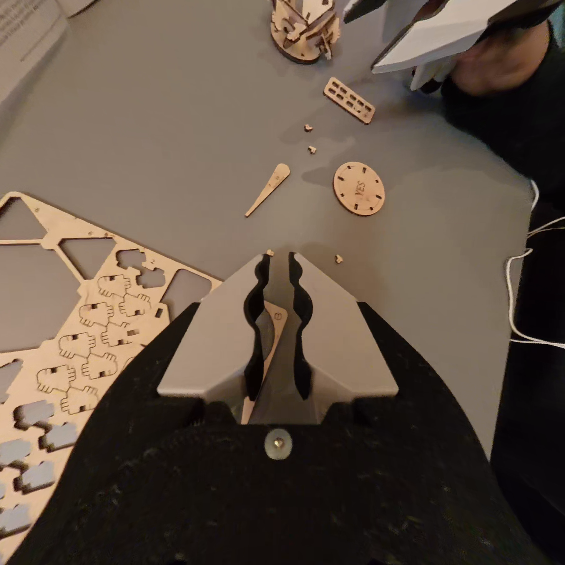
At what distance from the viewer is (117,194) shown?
0.160m

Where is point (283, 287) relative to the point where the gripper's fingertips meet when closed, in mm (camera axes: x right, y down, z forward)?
(1, 18, 29)

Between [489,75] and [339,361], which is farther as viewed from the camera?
[489,75]

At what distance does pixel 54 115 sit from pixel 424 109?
34.2cm

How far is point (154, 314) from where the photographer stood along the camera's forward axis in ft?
0.487

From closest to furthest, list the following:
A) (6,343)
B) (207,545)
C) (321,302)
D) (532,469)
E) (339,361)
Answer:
1. (207,545)
2. (339,361)
3. (321,302)
4. (6,343)
5. (532,469)

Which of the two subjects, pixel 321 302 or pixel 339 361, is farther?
pixel 321 302

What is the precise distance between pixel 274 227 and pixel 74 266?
0.133 metres

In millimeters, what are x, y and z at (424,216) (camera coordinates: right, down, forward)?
(142, -66, 237)

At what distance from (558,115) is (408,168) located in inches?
6.31

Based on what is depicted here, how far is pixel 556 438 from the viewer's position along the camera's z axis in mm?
195

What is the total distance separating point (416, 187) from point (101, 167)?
27.2 centimetres

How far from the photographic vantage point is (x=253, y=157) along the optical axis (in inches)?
7.67

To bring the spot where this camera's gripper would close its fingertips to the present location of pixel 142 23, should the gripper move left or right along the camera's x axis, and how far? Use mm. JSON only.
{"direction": "left", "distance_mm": 111}

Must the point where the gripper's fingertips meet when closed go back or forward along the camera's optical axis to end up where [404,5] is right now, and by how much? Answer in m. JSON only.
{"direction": "forward", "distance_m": 0.019}

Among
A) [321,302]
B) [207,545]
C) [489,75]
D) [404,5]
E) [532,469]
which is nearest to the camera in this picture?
[207,545]

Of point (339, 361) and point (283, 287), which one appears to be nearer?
point (339, 361)

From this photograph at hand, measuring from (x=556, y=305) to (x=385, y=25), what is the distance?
0.965 ft

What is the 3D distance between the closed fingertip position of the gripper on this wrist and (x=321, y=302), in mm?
62

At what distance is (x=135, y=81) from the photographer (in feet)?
0.583

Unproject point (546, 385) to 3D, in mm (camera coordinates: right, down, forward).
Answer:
(237, 92, 213)

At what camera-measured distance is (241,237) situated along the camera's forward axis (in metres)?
0.179

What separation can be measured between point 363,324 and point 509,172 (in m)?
0.356

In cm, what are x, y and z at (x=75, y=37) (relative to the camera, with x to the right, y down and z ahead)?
(-14.9, -17.6, 17.1)

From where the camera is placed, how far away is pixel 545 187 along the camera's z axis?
0.943ft

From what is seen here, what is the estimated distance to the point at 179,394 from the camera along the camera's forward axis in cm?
6.4

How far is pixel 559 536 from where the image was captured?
19.4 cm
